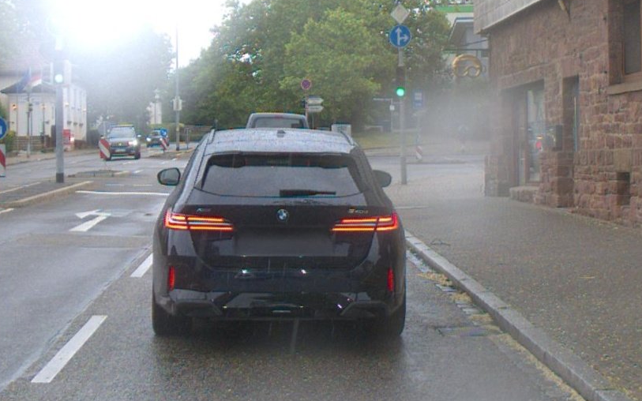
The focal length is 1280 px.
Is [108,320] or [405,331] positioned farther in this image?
[108,320]

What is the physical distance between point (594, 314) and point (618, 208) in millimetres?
8154

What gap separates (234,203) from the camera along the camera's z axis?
8635 millimetres

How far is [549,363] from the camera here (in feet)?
28.5

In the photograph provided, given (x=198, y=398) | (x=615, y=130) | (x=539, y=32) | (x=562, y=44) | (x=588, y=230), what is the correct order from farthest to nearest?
(x=539, y=32) → (x=562, y=44) → (x=615, y=130) → (x=588, y=230) → (x=198, y=398)

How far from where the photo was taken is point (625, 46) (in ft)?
60.4

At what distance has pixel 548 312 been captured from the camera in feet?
33.9

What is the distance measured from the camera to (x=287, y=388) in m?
8.52

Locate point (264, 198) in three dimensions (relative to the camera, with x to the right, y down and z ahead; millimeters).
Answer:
(-386, -12, 8634)

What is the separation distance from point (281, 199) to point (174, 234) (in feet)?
2.49

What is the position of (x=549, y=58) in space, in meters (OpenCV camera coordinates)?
(3.93, -2.34, 21.92)

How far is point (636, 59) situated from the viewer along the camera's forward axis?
59.2 ft

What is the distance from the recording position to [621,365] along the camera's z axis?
8.04 m

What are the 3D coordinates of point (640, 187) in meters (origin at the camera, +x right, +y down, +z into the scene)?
(4.25, -0.17, 17.02)

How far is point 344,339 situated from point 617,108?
10566mm

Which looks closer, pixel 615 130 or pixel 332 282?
pixel 332 282

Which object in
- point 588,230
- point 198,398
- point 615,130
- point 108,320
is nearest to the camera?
point 198,398

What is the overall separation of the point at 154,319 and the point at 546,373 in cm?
261

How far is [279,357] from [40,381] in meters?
1.59

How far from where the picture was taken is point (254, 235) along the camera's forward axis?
8.63 metres

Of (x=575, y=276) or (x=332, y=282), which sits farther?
(x=575, y=276)

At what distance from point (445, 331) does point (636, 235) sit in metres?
7.48

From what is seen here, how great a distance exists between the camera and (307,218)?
865cm
